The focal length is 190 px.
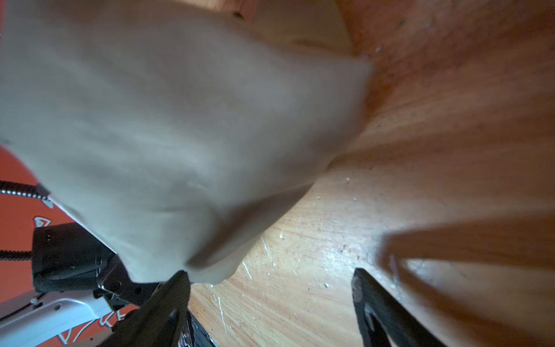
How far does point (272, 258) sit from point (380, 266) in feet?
0.314

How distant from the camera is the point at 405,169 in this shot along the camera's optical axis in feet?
0.284

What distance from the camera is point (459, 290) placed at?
7.9 centimetres

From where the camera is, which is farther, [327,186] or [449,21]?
[327,186]

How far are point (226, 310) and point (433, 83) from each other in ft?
1.044

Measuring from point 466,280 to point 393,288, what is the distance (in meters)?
0.030

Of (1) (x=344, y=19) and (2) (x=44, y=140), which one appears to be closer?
(2) (x=44, y=140)

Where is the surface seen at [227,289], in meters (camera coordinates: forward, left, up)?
(0.258, 0.059, -0.148)

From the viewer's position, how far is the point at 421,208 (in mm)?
84

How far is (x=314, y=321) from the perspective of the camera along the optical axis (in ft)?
0.473

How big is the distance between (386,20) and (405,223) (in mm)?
84

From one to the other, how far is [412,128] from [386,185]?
0.026 metres

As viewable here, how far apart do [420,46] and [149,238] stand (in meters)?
0.138

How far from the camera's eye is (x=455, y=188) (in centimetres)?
7.5

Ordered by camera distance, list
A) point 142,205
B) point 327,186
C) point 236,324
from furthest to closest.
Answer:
point 236,324, point 327,186, point 142,205

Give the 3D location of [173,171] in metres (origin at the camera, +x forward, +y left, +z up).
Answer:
(0.075, 0.038, 0.000)

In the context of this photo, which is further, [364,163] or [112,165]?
[364,163]

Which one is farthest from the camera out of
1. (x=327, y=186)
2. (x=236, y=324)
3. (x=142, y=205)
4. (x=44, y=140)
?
(x=236, y=324)

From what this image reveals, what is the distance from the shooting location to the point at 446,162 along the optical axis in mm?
76

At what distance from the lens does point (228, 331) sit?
10.89 inches

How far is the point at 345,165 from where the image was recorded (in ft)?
0.352

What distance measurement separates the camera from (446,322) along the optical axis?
0.084m

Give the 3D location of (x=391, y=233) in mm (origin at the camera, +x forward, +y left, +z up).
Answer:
(95, -59, -29)
